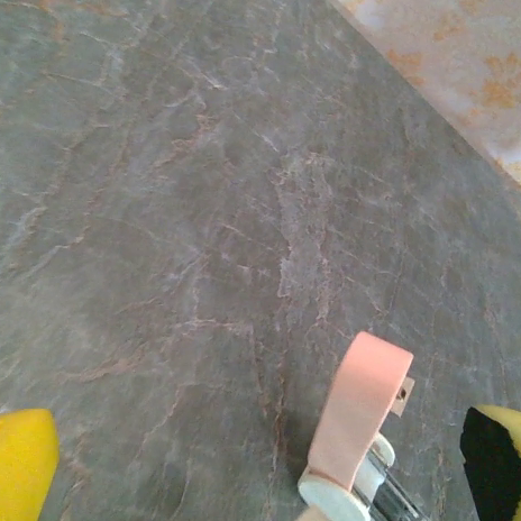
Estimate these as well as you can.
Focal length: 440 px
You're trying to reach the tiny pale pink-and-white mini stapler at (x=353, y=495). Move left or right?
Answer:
Right.
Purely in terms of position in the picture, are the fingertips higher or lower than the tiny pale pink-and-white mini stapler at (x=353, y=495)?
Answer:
In the picture, the fingertips appear higher than the tiny pale pink-and-white mini stapler at (x=353, y=495).
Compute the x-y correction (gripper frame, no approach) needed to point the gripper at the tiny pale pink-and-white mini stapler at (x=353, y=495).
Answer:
It's 3.1 centimetres right and 5.5 centimetres down in the gripper's frame.
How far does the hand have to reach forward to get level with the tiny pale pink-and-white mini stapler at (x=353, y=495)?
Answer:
That'd be 2.6 centimetres.
